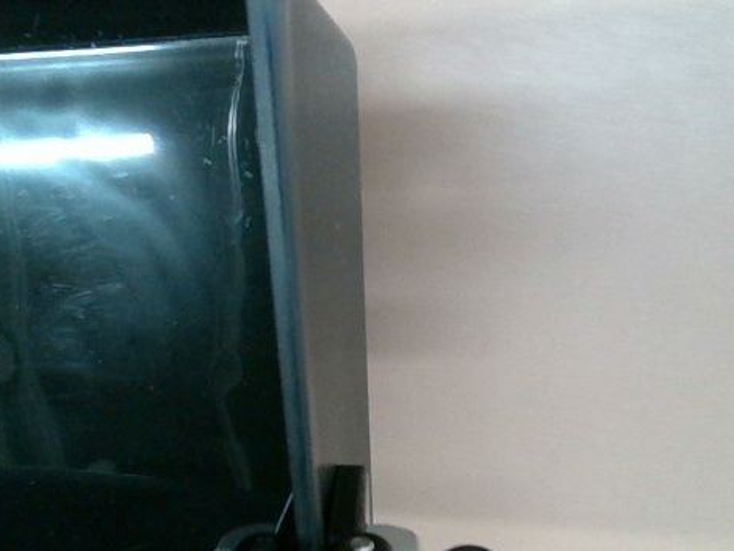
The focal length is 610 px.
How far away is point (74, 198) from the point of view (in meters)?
0.239

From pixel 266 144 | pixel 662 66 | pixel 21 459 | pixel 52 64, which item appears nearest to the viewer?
pixel 266 144

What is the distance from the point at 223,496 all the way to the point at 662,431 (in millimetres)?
218

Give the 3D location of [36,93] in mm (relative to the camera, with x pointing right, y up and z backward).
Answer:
(-125, 69, -228)

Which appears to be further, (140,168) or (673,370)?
(673,370)

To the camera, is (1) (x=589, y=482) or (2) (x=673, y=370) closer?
(2) (x=673, y=370)

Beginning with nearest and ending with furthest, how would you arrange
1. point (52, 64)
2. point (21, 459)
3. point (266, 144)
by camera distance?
point (266, 144) → point (52, 64) → point (21, 459)

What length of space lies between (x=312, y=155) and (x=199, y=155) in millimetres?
119

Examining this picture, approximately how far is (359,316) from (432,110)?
135 mm

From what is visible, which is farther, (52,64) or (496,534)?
(496,534)

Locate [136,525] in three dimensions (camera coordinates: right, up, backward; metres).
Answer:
(-0.101, -0.110, -0.265)

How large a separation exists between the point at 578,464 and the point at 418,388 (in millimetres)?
93

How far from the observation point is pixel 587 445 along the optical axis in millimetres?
314

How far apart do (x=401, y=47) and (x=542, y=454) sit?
0.218 metres

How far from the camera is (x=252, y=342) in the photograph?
24.4 cm

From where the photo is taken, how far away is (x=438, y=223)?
294mm

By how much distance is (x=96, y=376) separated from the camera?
10.31 inches

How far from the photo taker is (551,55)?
264mm

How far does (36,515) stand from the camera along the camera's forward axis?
0.905 ft

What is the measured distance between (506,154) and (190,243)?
147 millimetres

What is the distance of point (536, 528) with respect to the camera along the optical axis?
0.333m

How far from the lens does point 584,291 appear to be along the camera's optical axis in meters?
0.291

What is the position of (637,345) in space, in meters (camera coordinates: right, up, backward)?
(0.133, -0.034, -0.295)
